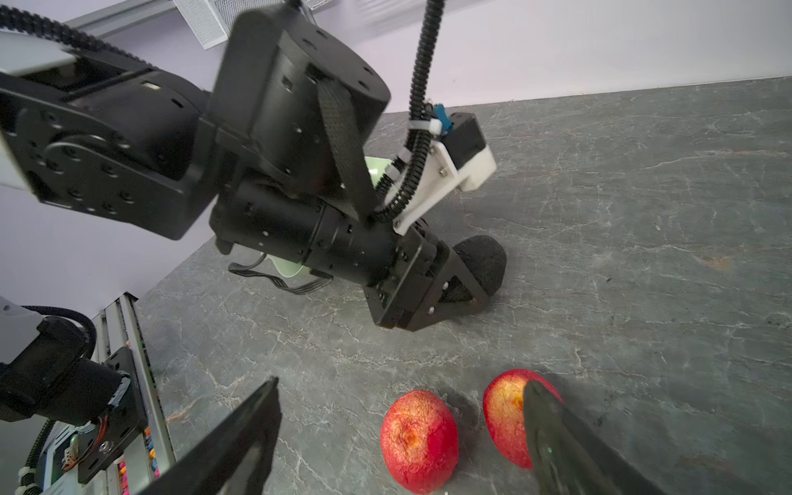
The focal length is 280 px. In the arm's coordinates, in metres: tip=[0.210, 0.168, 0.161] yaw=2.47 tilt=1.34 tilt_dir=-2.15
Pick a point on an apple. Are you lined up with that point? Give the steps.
Apple: pixel (419, 437)
Where the gripper would land if lowered vertically: (478, 486)
Offset right in the image ≈ -0.026 m
Offset up in the image ≈ 0.019 m
Image right, in the arm's axes = (cos(yaw), sin(yaw)) = (cos(2.47), sin(2.47)) = (-0.783, 0.622)
Image up, in the arm's axes = (-sin(yaw), cos(yaw)) = (-0.622, -0.783)
Move = offset right × image right + offset up × image up = -0.026 × (-0.783, 0.622) + 0.019 × (-0.622, -0.783) = (0.009, -0.031) m
Target = tip + move = (0.210, 0.168) + (0.009, -0.031) = (0.219, 0.137) m
Distance to move = √(0.009² + (-0.031)²) = 0.032 m
Lined up (within 0.02 m)? 0.032 ≥ 0.02, so no
